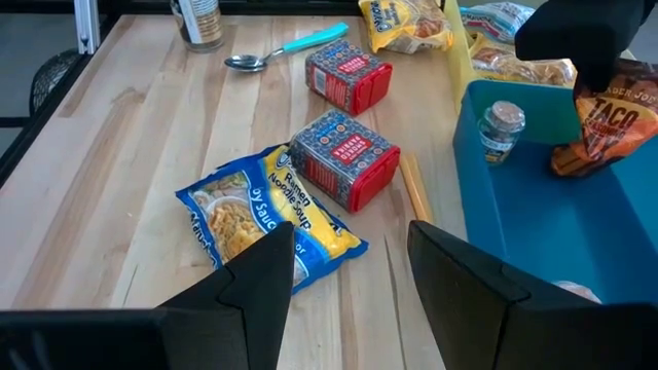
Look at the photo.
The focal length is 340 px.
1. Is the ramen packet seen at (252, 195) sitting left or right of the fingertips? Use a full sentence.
The ramen packet seen at (252, 195) is positioned to the gripper's left.
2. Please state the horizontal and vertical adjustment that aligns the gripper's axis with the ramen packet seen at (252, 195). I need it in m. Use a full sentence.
The in-plane displacement from the gripper axis to the ramen packet seen at (252, 195) amounts to 0.075 m left and 0.054 m down.
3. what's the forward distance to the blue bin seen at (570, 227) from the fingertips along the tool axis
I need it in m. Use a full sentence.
Projected onto the approach axis, the distance from the fingertips to the blue bin seen at (570, 227) comes to 0.180 m.
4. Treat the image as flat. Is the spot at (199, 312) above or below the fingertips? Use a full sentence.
In the image, the spot at (199, 312) is below the fingertips.
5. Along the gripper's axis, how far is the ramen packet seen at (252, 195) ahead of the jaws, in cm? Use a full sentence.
Along the gripper's pointing direction, the ramen packet seen at (252, 195) lies ahead of the fingertips by 16.7 cm.
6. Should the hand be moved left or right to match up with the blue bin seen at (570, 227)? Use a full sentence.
In this image, the blue bin seen at (570, 227) sits on the gripper's right.
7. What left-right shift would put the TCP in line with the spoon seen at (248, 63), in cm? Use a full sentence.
Seen from the wrist camera, the spoon seen at (248, 63) is offset from the fingertips by 11.4 cm left.
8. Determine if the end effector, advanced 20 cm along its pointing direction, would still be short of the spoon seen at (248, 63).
yep
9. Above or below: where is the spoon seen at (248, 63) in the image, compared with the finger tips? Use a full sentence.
In the image, the spoon seen at (248, 63) is above the finger tips.
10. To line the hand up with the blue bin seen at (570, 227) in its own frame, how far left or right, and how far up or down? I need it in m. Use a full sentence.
The sideways and vertical offset from the gripper's axis to the blue bin seen at (570, 227) is 0.215 m right and 0.092 m down.
